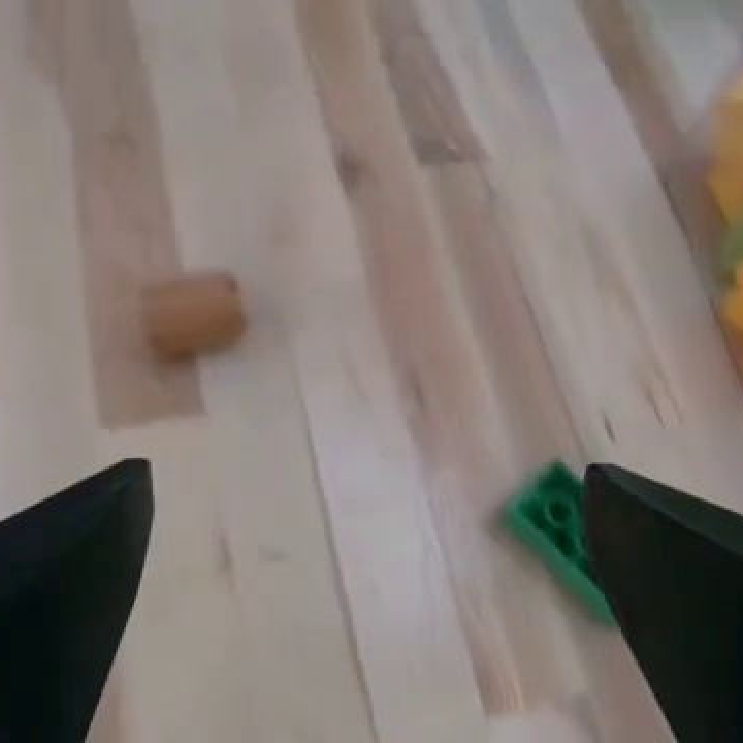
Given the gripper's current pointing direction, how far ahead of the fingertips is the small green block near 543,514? Close to 14.4 cm.
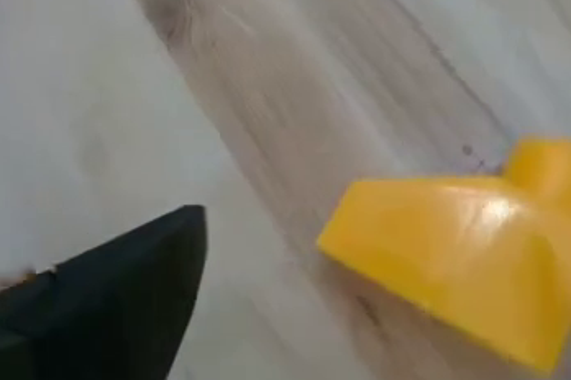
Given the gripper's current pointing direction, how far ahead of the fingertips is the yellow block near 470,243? Close to 1.7 cm.
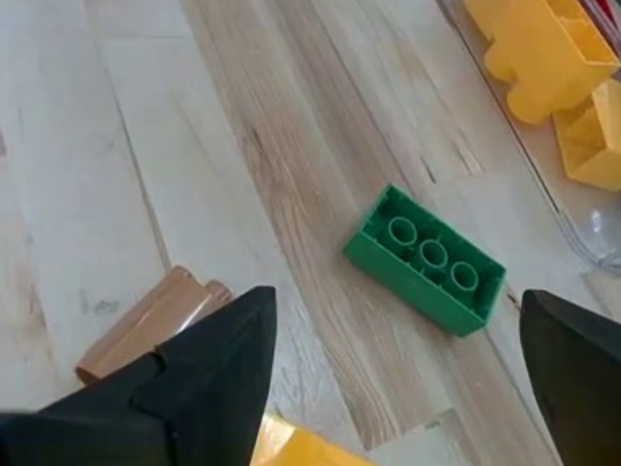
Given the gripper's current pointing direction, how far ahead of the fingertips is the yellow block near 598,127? Close to 20.7 cm.
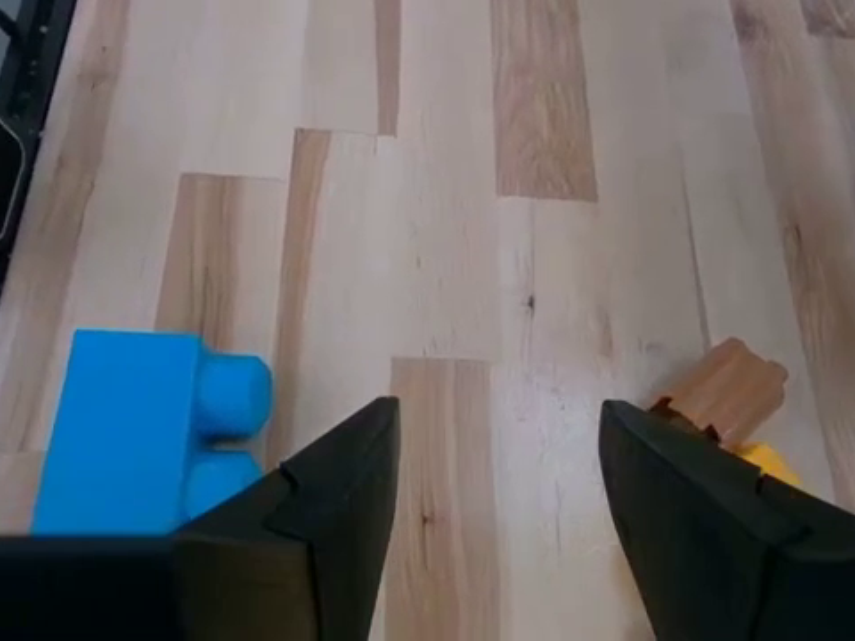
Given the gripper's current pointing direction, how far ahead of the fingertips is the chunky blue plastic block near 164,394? Close to 6.0 cm.
